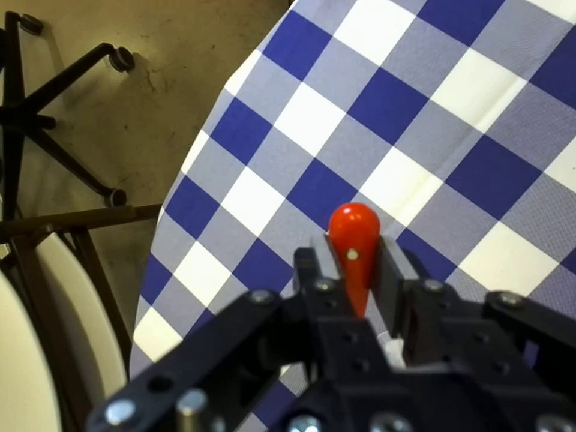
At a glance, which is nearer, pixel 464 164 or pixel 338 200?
pixel 464 164

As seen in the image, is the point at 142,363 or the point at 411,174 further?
the point at 142,363

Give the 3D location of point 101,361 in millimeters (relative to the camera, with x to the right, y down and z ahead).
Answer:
(-352, 274, 814)

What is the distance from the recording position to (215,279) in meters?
0.38

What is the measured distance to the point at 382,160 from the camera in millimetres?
327

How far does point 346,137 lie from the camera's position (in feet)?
1.10

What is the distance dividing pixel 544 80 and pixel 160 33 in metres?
1.19

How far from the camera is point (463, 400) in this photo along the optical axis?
90mm

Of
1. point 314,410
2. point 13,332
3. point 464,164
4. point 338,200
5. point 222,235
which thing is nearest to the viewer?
point 314,410

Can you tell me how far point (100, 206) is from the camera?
1366 mm

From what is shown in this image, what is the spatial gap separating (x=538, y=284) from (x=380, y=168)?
0.13 m

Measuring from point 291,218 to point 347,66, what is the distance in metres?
0.12

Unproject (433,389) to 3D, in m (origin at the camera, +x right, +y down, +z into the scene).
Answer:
(0.030, 0.036, 0.093)

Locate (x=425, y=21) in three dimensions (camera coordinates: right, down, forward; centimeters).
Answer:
(9.5, -13.6, 31.2)

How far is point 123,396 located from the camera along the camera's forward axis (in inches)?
3.28

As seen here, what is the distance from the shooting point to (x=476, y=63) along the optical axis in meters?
0.30

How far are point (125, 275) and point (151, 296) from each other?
42.34 inches

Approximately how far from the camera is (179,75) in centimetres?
124.3

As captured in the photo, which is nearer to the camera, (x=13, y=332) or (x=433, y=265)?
(x=433, y=265)

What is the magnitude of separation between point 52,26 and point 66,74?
1.032 feet

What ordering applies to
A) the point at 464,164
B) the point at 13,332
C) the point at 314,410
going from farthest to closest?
the point at 13,332 → the point at 464,164 → the point at 314,410

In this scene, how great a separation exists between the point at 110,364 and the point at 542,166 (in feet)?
2.57

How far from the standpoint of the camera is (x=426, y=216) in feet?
1.04
